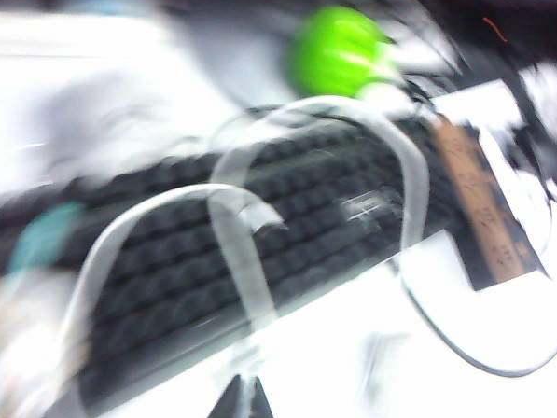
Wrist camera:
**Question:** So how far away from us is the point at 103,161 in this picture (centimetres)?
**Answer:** The depth is 31.6 cm.

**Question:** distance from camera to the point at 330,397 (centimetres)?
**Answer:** Estimated at 32.4 cm.

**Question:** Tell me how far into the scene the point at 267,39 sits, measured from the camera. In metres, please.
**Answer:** Roughly 0.424 m.

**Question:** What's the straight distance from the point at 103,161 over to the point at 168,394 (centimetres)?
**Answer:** approx 17.0 cm

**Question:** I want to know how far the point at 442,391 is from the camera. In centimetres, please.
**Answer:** 37.4 cm, roughly.

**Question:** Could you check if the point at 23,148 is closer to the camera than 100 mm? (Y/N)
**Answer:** N

